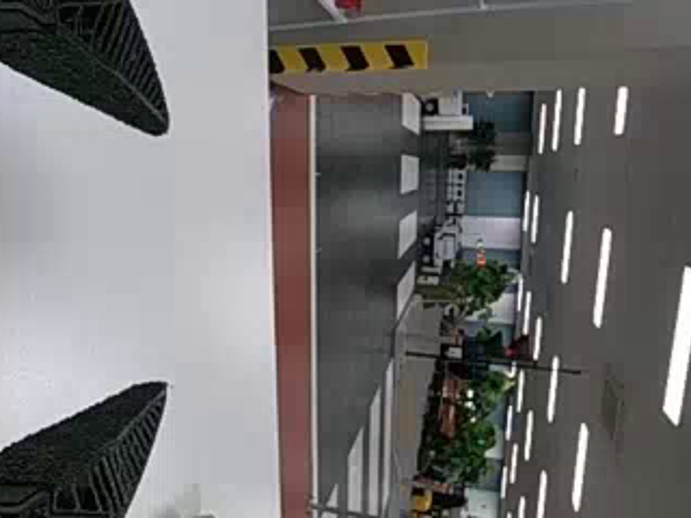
Which is nearest the camera out of the spot at x=629, y=169 and the spot at x=294, y=363? the spot at x=294, y=363
the depth at the spot at x=363, y=417? Measure in meters. A rough figure will do. 5.0 meters
Given 4 meters, is the spot at x=350, y=48 nearer the camera than that? Answer yes or no. yes
Estimate the extra distance from the camera to the spot at x=383, y=355 compared with the spot at x=366, y=26. Measure in meters. A rough figure will do. 4.1 meters
The spot at x=363, y=417 is how far from the spot at x=350, y=48? Measure in meters. A rough figure will do. 4.0 meters
So how far away from us is the spot at x=622, y=221 in this picture? Measure in meters. A rough figure will do. 5.3 meters
